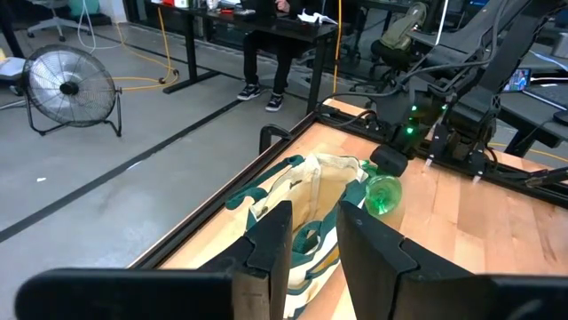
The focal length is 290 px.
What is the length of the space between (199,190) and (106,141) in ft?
3.028

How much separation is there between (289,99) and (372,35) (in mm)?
1527

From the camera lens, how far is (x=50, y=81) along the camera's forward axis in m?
1.949

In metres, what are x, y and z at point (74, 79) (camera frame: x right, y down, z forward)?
(-1.491, -0.583, 1.993)

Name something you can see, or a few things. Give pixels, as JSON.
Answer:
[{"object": "bag", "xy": [306, 200]}]

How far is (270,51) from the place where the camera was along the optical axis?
2573 millimetres

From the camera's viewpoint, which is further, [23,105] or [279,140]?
[23,105]

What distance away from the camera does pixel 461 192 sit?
62.9 cm

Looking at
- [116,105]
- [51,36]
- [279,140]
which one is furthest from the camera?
[51,36]

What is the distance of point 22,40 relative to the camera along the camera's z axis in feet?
11.137

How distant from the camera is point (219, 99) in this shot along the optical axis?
2862mm

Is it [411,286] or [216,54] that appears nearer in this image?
[411,286]

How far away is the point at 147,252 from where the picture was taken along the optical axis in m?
0.418

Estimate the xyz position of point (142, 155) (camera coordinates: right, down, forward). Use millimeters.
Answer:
(-1019, -55, 2020)

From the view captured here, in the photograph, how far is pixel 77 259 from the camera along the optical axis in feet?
4.359

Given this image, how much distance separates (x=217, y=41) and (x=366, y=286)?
4.743 metres

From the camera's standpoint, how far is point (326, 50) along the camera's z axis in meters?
2.343

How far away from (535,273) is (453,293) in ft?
1.973
